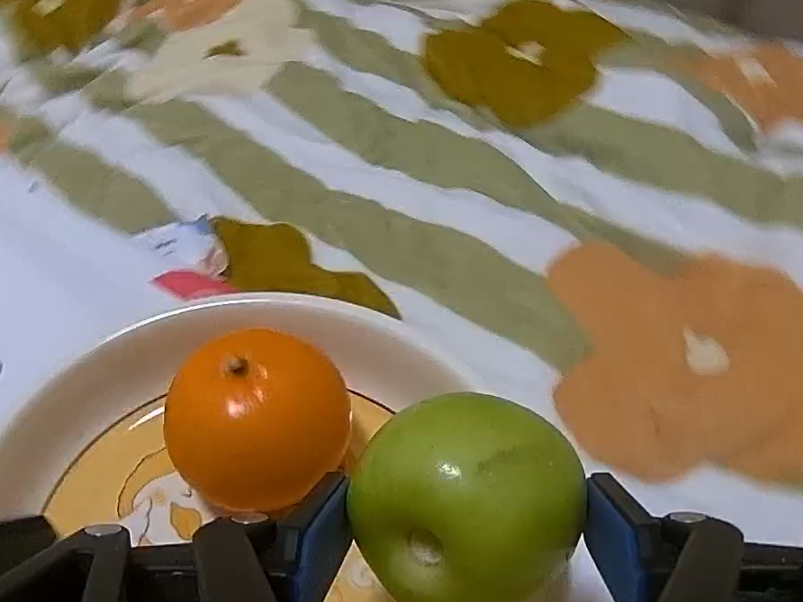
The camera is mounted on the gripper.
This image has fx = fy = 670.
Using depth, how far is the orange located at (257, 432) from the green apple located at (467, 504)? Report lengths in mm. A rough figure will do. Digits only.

95

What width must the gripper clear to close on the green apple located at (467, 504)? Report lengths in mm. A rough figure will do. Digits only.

47

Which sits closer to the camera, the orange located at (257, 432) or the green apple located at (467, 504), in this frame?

green apple

